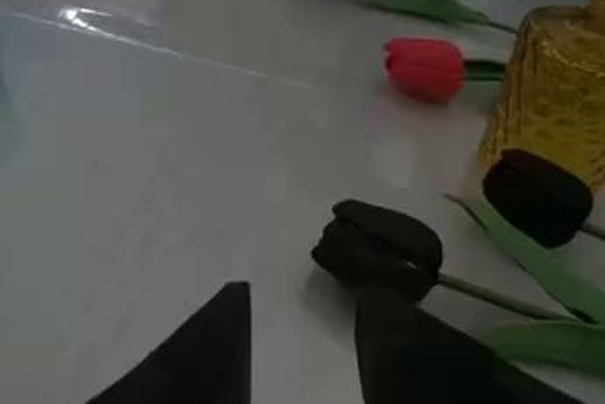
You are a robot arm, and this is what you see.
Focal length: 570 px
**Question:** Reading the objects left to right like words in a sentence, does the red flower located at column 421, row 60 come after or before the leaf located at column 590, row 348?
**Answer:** before

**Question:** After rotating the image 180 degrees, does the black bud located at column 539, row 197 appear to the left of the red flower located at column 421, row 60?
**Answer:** yes

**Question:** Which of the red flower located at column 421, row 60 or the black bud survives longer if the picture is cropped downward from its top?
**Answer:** the black bud

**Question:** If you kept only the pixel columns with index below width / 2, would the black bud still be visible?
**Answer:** no

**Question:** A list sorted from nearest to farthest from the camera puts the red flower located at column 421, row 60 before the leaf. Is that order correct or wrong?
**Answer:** wrong

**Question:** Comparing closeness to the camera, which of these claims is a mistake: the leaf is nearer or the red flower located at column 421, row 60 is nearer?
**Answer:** the red flower is nearer

